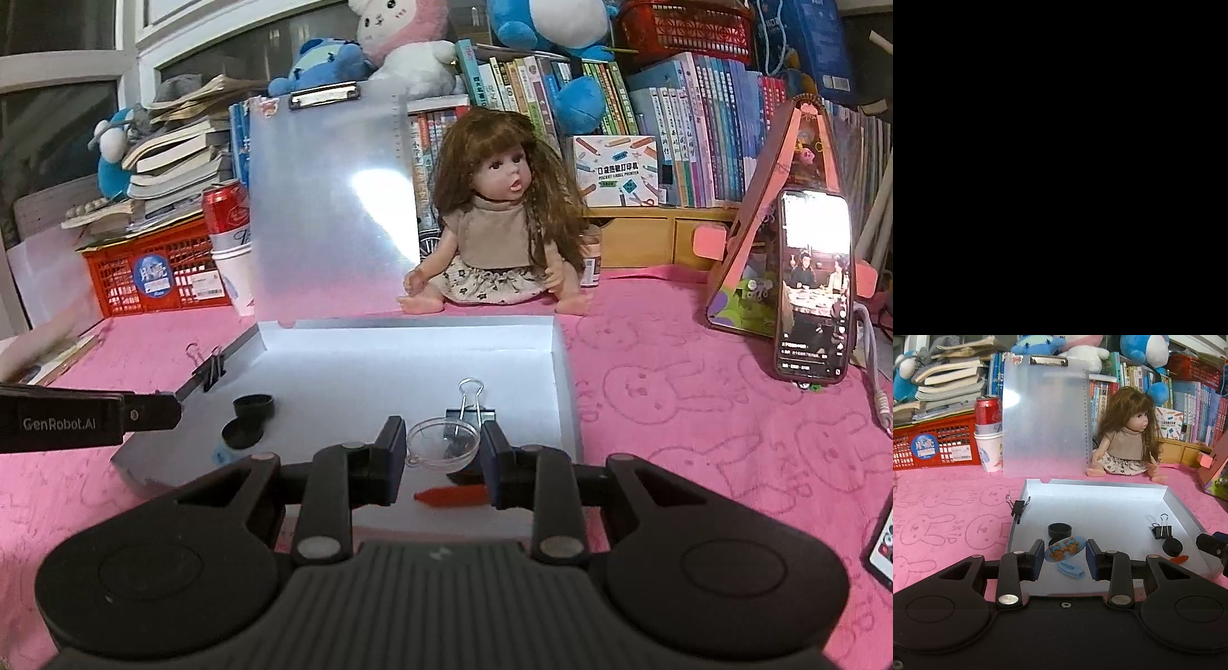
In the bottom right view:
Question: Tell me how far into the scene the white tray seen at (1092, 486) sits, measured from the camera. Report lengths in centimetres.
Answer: 37.2 centimetres, roughly.

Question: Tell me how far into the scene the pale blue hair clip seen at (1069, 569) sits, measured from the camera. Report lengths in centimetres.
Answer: 22.6 centimetres, roughly.

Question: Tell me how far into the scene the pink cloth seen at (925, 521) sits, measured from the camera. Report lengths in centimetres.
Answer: 28.9 centimetres, roughly.

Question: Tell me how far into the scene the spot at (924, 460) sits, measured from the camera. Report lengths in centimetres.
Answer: 47.2 centimetres, roughly.

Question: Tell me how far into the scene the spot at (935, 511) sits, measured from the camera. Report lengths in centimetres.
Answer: 31.5 centimetres, roughly.

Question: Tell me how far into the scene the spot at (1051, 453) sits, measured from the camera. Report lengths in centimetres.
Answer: 45.8 centimetres, roughly.

